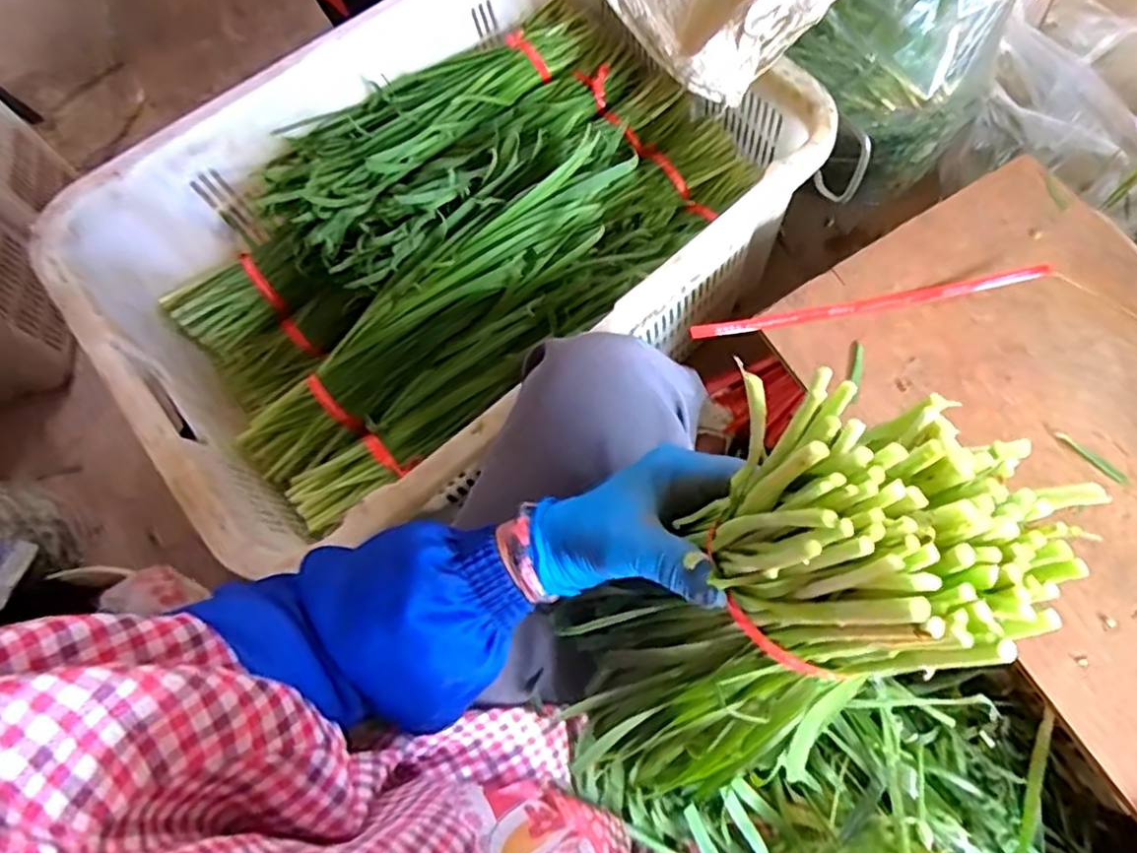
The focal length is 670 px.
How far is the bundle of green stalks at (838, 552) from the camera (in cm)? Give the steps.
Endpoints: (568, 628), (1059, 628)
Actual span: about 24.1 cm
Span in pixels = 1059 - 568 = 491 px
Distance from the camera = focal length * actual span / span in pixels = 670 * 24.1 / 491 = 32.9 cm
